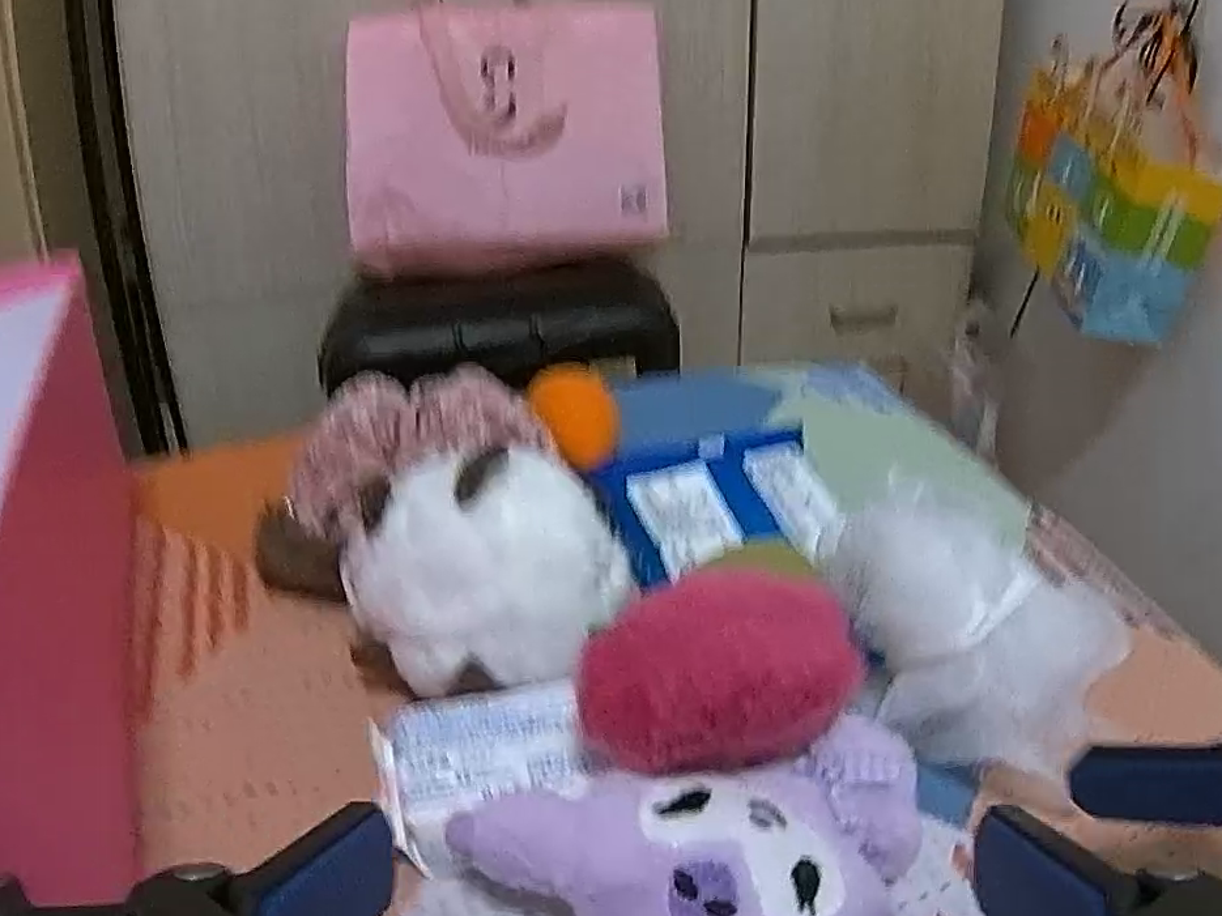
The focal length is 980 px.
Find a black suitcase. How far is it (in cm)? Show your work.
Pixel: (601, 314)
Edge pixels: (322, 345), (673, 314)
Span in the image = sqrt((673 - 322)^2 + (345 - 314)^2) = 352 px
Actual span ≈ 34.4 cm
Distance = focal length * actual span / span in the image = 980 * 34.4 / 352 = 95.8 cm
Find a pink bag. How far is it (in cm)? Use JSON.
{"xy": [501, 131], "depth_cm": 86.4}
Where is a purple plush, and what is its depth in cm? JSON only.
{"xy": [740, 903], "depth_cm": 19.5}
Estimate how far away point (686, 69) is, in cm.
98.9
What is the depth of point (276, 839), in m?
0.241
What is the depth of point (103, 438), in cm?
32.3
